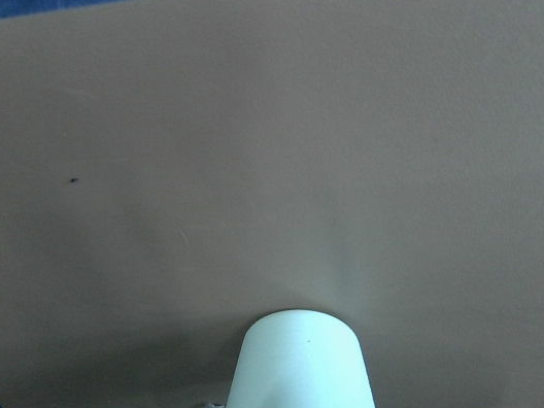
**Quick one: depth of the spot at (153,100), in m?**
Somewhere near 0.154 m.

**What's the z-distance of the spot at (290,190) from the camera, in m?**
Roughly 0.176 m.

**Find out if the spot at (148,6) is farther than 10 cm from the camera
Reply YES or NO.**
YES

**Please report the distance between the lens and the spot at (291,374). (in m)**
I'd say 0.181 m.

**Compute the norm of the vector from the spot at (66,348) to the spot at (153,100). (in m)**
It's about 0.169 m.

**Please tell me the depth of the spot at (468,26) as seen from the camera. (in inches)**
Close to 5.3 in.

